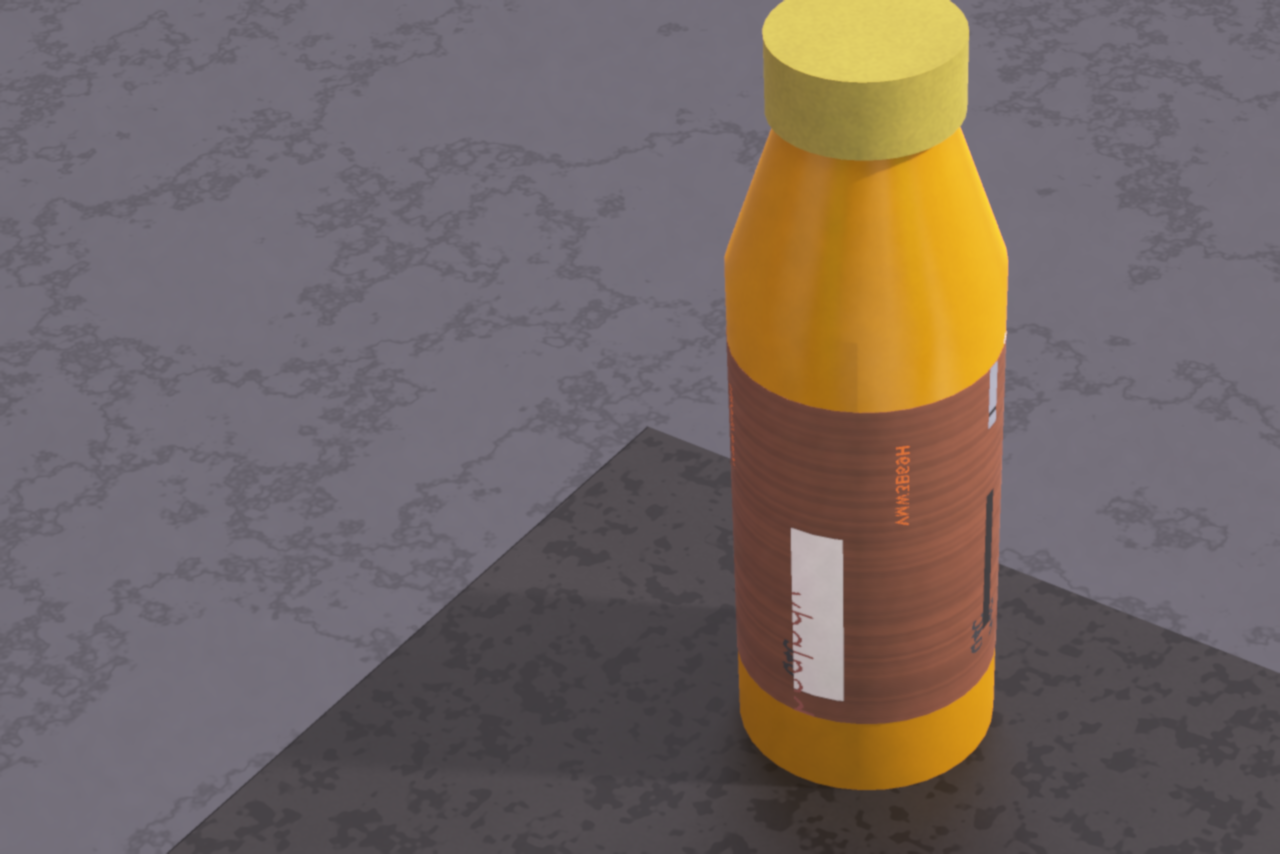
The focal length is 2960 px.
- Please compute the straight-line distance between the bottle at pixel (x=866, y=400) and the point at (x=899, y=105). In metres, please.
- 0.05m
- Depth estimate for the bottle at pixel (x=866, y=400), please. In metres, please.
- 0.44m
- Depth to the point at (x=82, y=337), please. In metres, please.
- 2.14m
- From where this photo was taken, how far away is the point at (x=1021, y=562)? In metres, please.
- 1.89m
